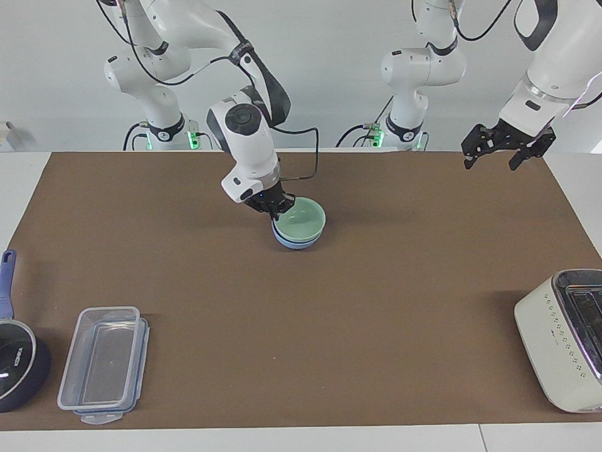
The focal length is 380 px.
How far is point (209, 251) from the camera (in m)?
1.025
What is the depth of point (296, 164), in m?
1.221
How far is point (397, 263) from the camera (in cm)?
101.5
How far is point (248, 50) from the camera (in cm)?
78.8
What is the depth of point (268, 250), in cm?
103.1
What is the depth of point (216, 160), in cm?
122.3
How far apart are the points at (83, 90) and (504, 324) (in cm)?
185.5
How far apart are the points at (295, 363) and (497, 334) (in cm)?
48.2
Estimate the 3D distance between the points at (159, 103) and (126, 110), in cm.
76.9
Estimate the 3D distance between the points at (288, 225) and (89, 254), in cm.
53.0
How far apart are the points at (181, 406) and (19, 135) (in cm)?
178.1
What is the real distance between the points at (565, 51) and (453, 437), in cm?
71.0
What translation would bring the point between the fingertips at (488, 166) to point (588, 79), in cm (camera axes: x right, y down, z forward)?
2.0, -8.6, -22.8
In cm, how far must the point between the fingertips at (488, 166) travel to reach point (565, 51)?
27.5
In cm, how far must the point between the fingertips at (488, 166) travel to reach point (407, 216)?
35.2
